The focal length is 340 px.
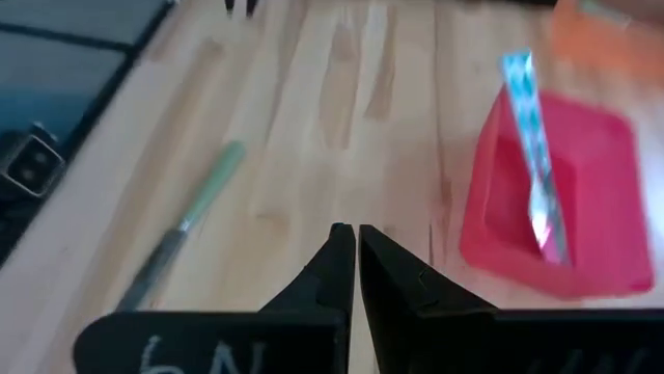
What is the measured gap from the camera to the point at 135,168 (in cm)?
33.7

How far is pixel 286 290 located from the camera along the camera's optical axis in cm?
6.5

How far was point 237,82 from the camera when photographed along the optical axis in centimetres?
40.7

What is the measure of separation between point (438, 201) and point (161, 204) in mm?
269

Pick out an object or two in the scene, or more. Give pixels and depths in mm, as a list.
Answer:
- light blue utensil (534, 178): 313 mm

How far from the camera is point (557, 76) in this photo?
1.456 ft

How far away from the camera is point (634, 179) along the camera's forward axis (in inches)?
11.27

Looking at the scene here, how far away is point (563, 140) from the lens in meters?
0.360

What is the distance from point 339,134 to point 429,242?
149 mm

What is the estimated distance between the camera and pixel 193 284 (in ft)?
0.929

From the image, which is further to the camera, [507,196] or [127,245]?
[507,196]

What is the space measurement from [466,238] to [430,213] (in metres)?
0.047

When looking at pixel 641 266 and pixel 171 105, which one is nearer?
pixel 641 266

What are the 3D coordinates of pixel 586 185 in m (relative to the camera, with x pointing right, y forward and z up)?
(0.265, 0.345, -0.001)

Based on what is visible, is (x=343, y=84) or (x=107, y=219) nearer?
(x=107, y=219)

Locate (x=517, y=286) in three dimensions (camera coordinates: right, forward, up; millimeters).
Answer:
(165, 295, -90)

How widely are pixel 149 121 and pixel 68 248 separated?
151mm

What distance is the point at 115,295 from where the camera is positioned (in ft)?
0.902
